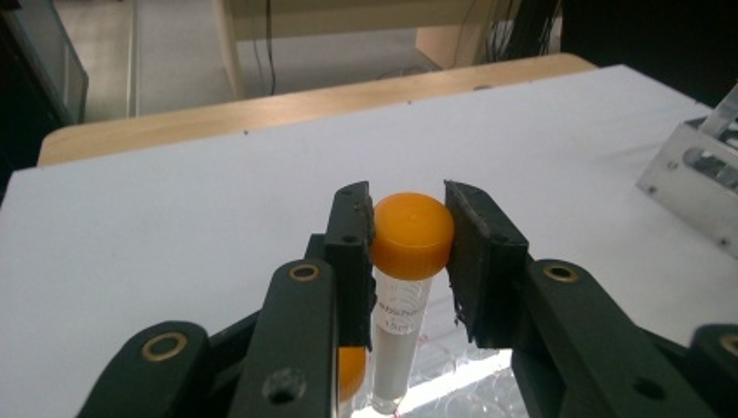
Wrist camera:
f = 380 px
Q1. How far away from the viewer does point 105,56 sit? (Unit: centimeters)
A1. About 201.5 cm from the camera.

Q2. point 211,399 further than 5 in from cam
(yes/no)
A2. no

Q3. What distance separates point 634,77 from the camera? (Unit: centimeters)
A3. It's 57.6 cm away.

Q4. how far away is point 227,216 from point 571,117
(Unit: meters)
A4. Best guess: 0.423 m.

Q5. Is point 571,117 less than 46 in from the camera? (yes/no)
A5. yes

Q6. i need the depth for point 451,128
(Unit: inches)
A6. The camera is 17.1 in from point 451,128.

